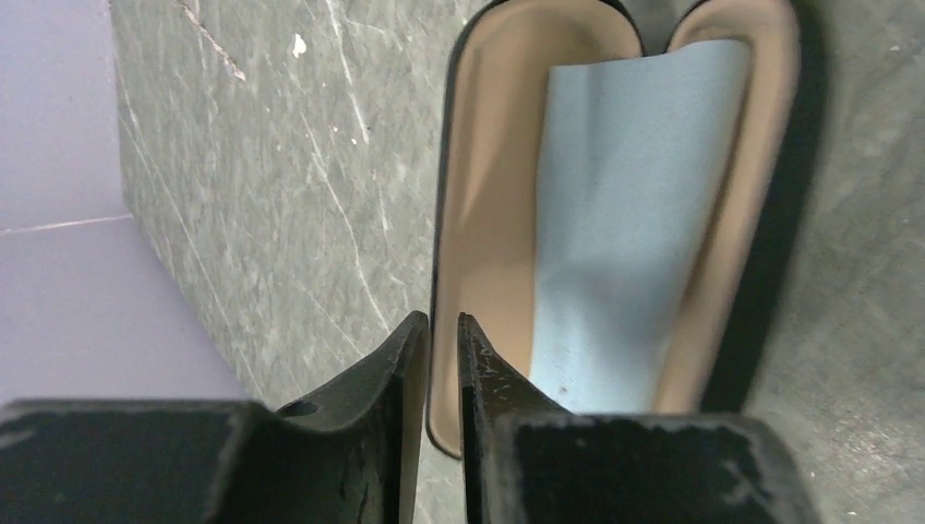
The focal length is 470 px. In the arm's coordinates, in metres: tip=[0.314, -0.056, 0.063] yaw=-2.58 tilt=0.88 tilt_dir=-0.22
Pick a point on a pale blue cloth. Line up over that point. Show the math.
Pale blue cloth: at (639, 219)
Spot straight below the gripper: (485, 300)
Gap right in the image ≈ 0.046 m
Gap up in the image ≈ 0.034 m
Image right, in the arm's axes = (cos(yaw), sin(yaw)) = (cos(-2.58), sin(-2.58)) = (-0.846, -0.533)
Image up, in the arm's axes = (-sin(yaw), cos(yaw)) = (0.533, -0.846)
Move = gap right * image right + gap up * image up = 0.046 * (-0.846, -0.533) + 0.034 * (0.533, -0.846) = (-0.021, -0.053) m
Target = tip + move = (0.314, -0.056) + (-0.021, -0.053) = (0.293, -0.109) m
Distance to move = sqrt((-0.021)^2 + (-0.053)^2) = 0.057 m
Lined up before moving (within 0.02 m)? 0.057 >= 0.02, so no
